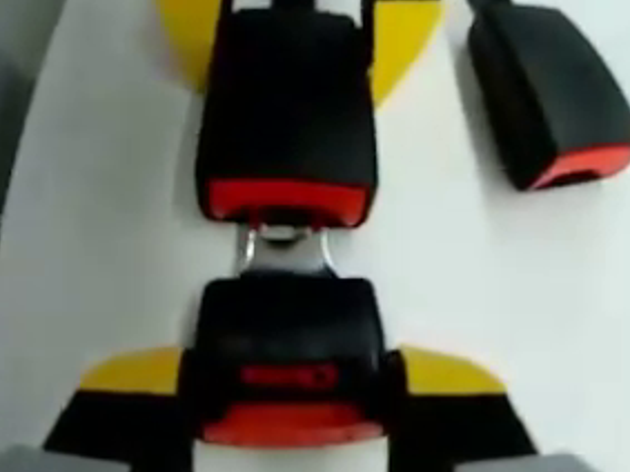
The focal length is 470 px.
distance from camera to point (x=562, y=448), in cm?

13.7 cm

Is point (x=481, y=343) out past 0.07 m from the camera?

yep

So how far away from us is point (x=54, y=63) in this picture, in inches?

6.3 in

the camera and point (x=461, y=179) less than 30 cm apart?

yep

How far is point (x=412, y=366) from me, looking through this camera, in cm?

10.3 cm

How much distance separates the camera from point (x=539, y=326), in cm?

14.9 cm

